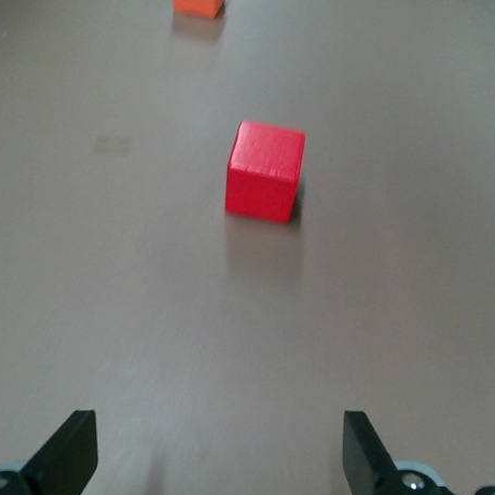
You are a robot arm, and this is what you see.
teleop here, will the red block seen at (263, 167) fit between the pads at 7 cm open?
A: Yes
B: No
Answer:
A
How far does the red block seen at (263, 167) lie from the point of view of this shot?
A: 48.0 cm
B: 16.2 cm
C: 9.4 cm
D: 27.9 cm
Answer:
D
